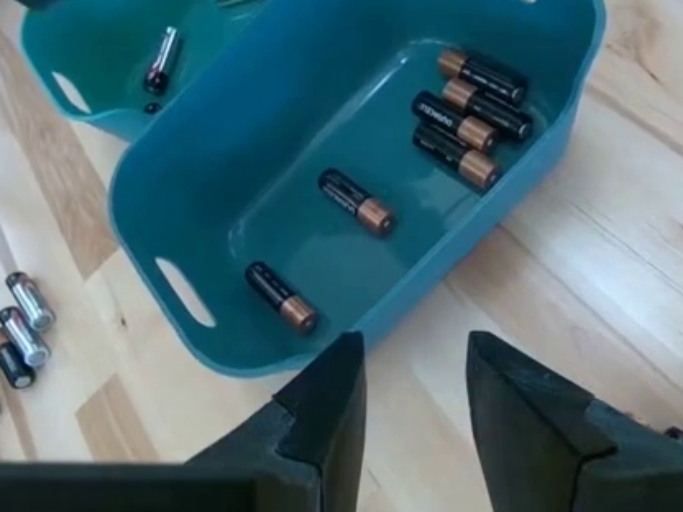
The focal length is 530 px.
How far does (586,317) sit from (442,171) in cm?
10.0

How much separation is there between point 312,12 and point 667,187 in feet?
0.607

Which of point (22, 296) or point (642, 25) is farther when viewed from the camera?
point (22, 296)

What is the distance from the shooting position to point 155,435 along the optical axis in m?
0.296

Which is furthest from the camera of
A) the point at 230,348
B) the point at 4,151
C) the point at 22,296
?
the point at 4,151

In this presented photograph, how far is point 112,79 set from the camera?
15.32 inches

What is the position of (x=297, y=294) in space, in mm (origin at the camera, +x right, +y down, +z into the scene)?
(-22, 20, 278)

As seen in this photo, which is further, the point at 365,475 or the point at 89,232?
the point at 89,232

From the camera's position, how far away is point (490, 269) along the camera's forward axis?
9.79 inches

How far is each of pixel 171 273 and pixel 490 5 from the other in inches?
8.07

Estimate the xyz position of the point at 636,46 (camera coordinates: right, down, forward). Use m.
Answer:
(0.144, -0.102, 0.256)

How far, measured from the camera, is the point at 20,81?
0.487m

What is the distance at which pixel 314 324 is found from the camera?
0.270 metres

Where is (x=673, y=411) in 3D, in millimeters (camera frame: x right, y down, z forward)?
(129, 60, 199)

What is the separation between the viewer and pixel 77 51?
36.9cm

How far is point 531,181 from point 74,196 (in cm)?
32.3

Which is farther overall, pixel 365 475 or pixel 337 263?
pixel 337 263

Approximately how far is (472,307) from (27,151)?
0.389 m

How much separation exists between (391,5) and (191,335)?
0.199 meters

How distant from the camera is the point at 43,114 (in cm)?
45.2

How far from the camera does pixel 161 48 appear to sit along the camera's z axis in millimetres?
390

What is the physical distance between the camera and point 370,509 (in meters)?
0.235

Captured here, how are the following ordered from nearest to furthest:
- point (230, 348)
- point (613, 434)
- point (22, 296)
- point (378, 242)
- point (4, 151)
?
point (613, 434) < point (230, 348) < point (378, 242) < point (22, 296) < point (4, 151)
